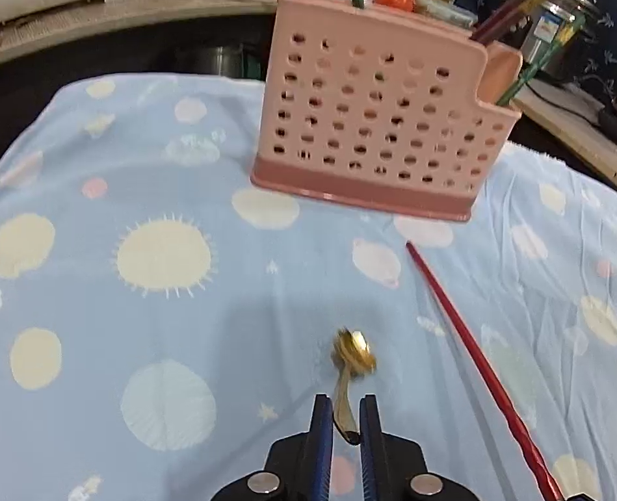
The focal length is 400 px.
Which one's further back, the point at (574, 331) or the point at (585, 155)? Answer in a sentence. That would be the point at (585, 155).
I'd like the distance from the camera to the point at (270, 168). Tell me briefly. Depth: 29.8 cm.
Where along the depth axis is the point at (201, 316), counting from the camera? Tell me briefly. Depth: 21.4 cm.
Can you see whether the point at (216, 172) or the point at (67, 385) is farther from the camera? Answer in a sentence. The point at (216, 172) is the more distant one.
